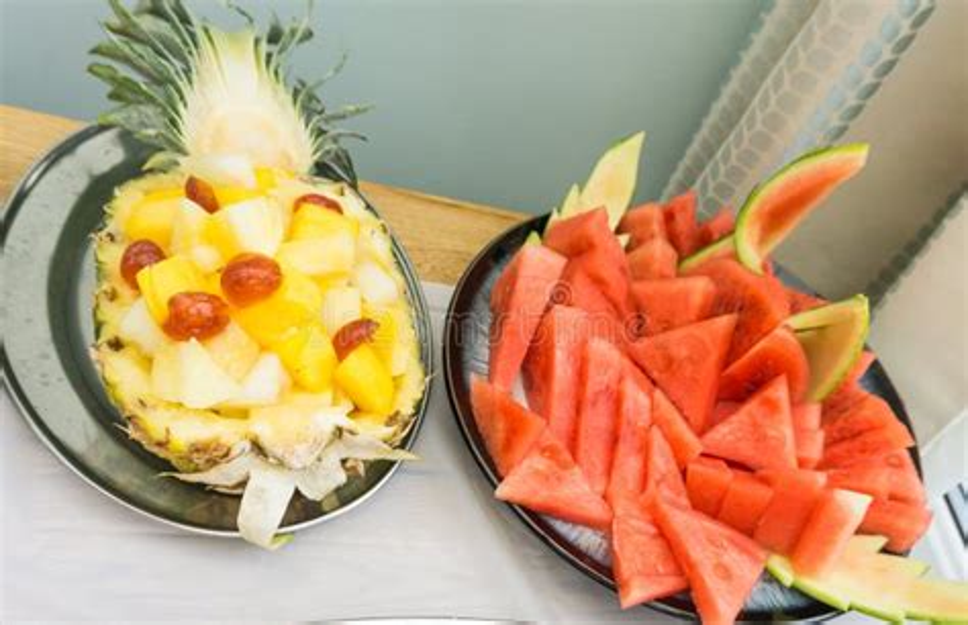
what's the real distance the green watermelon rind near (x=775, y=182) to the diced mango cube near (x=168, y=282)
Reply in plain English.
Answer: The distance from the green watermelon rind near (x=775, y=182) to the diced mango cube near (x=168, y=282) is 15.2 in.
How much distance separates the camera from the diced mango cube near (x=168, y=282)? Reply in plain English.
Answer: The diced mango cube near (x=168, y=282) lies at roughly 23.3 in from the camera.
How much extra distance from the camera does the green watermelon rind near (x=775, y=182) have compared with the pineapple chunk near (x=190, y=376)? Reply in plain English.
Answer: Depth-wise, the green watermelon rind near (x=775, y=182) exceeds the pineapple chunk near (x=190, y=376) by 8.2 in.
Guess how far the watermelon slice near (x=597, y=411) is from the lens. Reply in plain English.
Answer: In camera coordinates, the watermelon slice near (x=597, y=411) has a depth of 28.2 in.
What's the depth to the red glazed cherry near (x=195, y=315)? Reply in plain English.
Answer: Relative to the camera, the red glazed cherry near (x=195, y=315) sits at a depth of 23.1 in.
